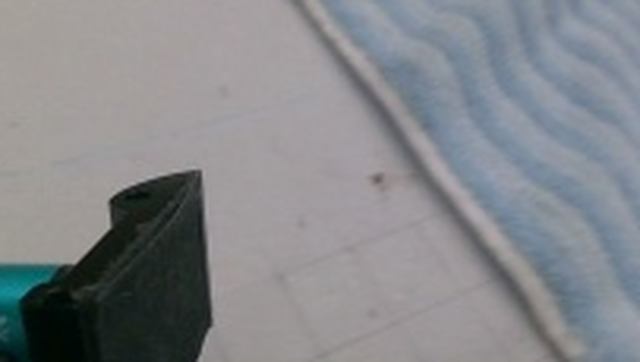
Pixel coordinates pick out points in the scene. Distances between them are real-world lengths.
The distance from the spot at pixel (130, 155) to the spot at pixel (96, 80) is 35 mm.
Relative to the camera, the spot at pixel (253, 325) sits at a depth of 157 mm.
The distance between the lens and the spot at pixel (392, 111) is 213 mm.
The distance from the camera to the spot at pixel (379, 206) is 185 mm.
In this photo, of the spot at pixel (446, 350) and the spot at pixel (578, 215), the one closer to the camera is the spot at pixel (446, 350).
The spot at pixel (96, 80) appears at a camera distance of 211 mm.
